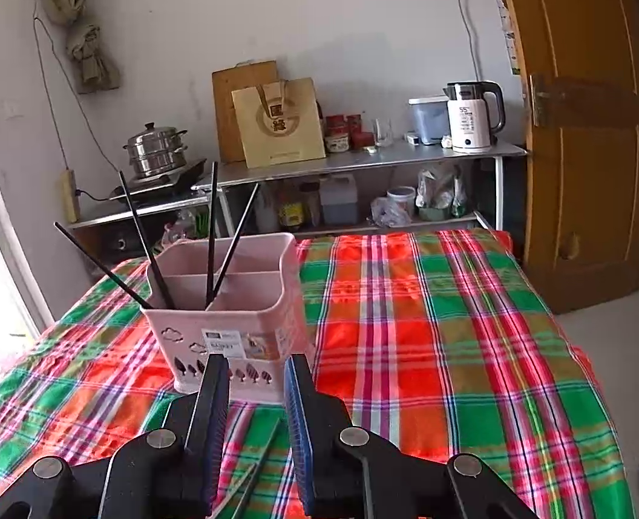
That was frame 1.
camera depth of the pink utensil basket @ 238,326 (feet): 1.0
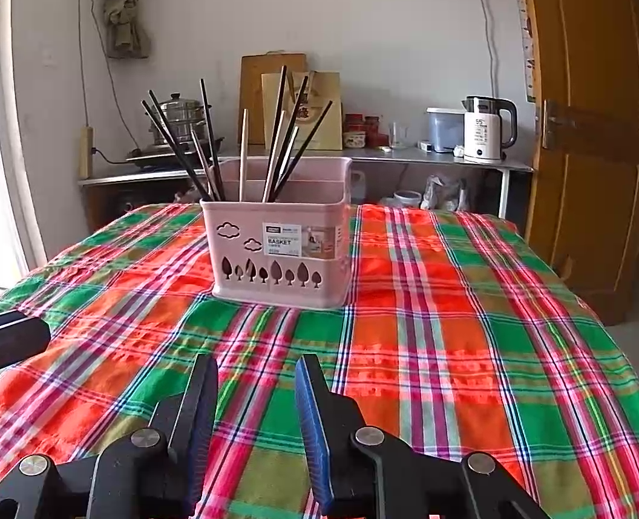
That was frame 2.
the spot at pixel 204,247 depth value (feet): 1.7
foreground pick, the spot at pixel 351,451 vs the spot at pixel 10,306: spot at pixel 351,451
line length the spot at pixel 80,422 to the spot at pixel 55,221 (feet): 4.7
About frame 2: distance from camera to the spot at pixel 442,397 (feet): 0.9
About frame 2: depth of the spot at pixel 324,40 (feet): 5.0
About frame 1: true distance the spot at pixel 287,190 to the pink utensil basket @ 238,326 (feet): 4.4
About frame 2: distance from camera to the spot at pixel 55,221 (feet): 4.2
